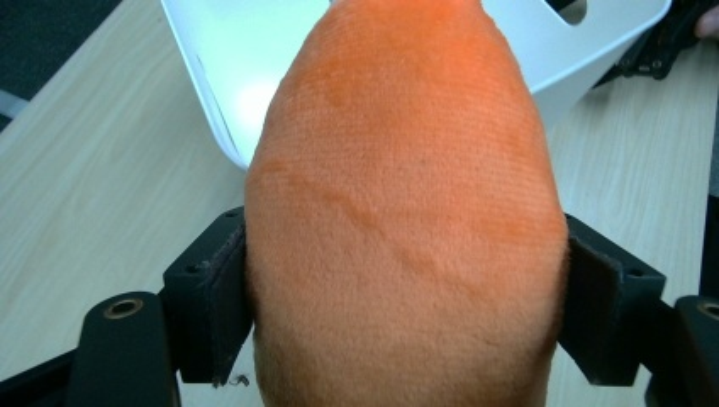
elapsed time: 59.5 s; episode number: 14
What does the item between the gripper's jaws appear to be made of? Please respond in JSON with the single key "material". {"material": "soft, plush fabric"}
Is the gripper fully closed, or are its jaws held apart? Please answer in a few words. Held apart, around an object
Nearer to camera: the point at column 70, row 241, or the plush at column 407, row 221? plush at column 407, row 221
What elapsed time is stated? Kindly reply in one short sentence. The stated elapsed time is 59.5 seconds.
How far does the camera sit from the point at column 507, row 151? (Unit: centimeters) Just the number. 6.8
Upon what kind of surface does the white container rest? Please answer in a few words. A light wood-grain tabletop
